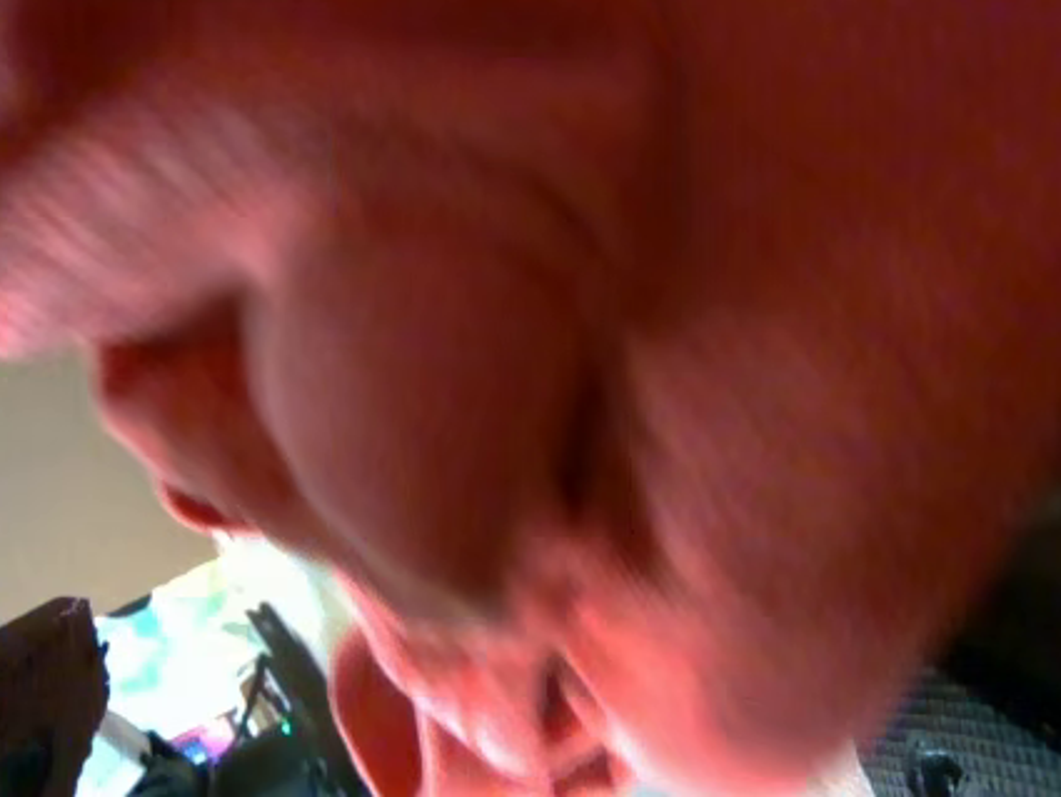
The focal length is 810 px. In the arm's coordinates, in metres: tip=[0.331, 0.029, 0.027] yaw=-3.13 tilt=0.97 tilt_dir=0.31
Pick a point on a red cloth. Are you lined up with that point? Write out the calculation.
Red cloth: pixel (612, 238)
Spot straight below the gripper: (701, 499)
Gap right in the image ≈ 0.001 m
Gap up in the image ≈ 0.050 m
Image right, in the arm's axes = (cos(yaw), sin(yaw)) = (cos(-3.13), sin(-3.13)) = (-1.000, -0.012)
Image up, in the arm's axes = (-sin(yaw), cos(yaw)) = (0.012, -1.000)
Move = gap right × image right + gap up × image up = 0.001 × (-1.000, -0.012) + 0.050 × (0.012, -1.000) = (0.000, -0.050) m
Target = tip + move = (0.331, 0.029) + (0.000, -0.050) = (0.331, -0.021) m
Length of the move = √(0.000² + (-0.050)²) = 0.050 m
Lined up (within 0.02 m)? 0.050 ≥ 0.02, so no
